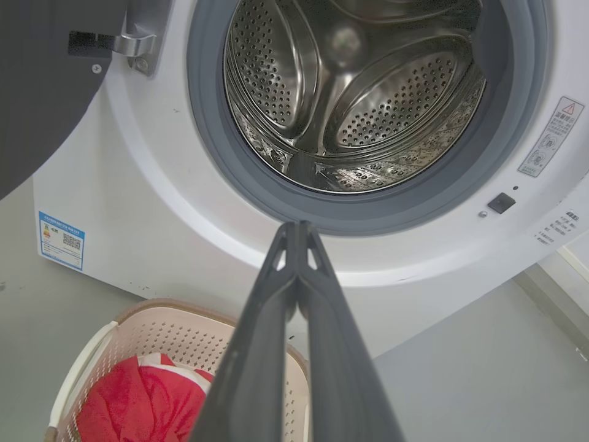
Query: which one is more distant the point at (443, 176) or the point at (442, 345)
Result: the point at (442, 345)
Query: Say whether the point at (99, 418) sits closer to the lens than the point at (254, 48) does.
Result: yep
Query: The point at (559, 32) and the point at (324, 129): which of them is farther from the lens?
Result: the point at (324, 129)
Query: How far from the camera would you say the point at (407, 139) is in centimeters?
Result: about 69 cm
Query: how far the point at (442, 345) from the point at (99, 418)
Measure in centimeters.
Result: about 84 cm
